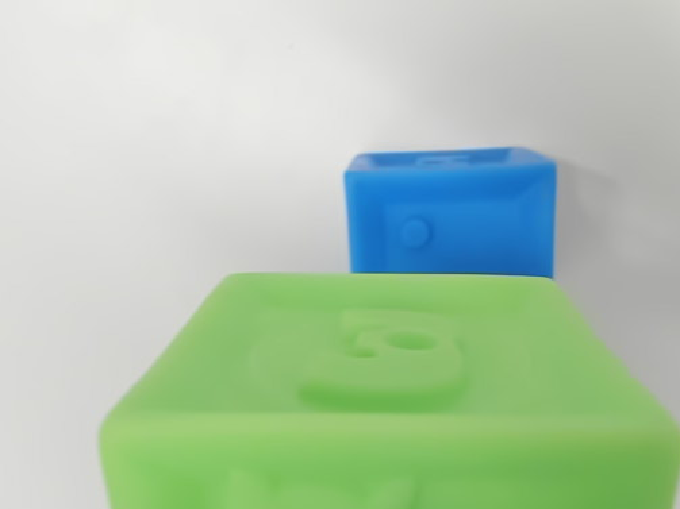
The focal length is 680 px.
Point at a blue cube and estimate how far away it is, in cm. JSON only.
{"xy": [465, 211], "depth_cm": 17.6}
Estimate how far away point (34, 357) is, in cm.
23.9
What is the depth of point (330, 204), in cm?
22.5
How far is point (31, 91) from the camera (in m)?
0.217
